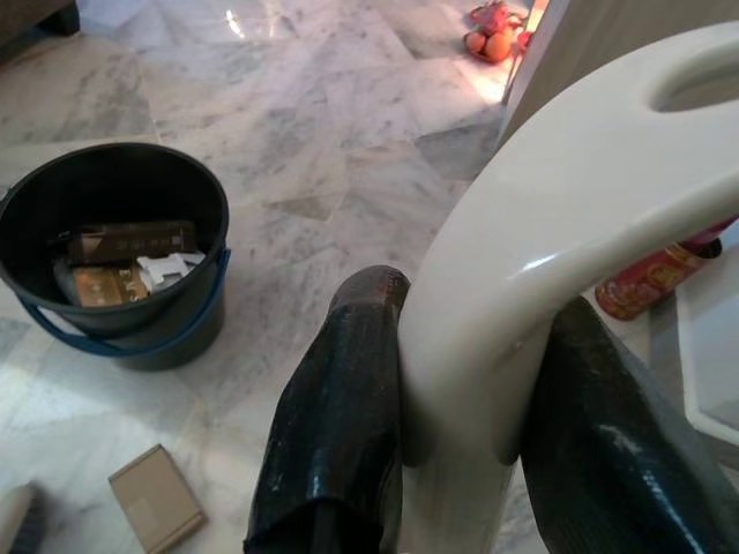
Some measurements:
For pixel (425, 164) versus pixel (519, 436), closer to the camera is pixel (519, 436).
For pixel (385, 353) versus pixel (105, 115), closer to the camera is pixel (385, 353).
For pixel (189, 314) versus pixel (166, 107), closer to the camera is pixel (189, 314).
